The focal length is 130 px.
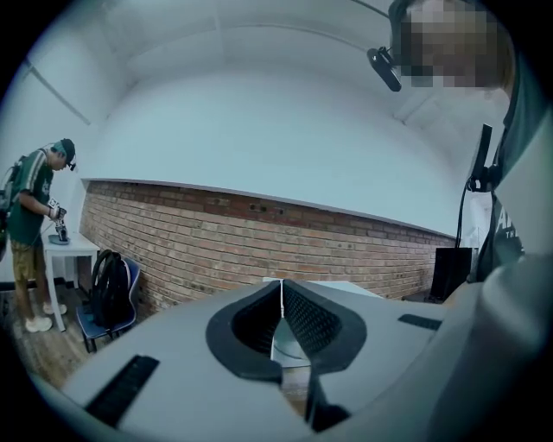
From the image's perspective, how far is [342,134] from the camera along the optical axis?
88.4cm

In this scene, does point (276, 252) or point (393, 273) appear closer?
point (276, 252)

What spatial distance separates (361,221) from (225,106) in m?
1.432

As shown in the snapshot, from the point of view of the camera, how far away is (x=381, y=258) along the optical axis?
907 mm

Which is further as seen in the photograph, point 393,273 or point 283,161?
point 393,273

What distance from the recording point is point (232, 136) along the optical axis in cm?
77.5

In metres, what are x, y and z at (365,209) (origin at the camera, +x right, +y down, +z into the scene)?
(0.614, -0.070, 0.812)

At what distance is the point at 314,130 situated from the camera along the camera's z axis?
0.853m

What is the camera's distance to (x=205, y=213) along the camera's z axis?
0.818 meters

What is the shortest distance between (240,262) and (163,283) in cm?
62.0

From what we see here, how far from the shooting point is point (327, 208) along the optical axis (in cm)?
81.5

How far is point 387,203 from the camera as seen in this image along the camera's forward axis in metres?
0.846

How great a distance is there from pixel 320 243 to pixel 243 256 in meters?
0.525

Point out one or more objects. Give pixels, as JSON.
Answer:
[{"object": "white desk", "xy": [79, 247]}]

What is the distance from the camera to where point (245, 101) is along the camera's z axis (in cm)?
83.4

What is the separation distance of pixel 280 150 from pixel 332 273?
2.998 feet

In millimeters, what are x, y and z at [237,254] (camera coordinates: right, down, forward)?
(-264, 226, 801)
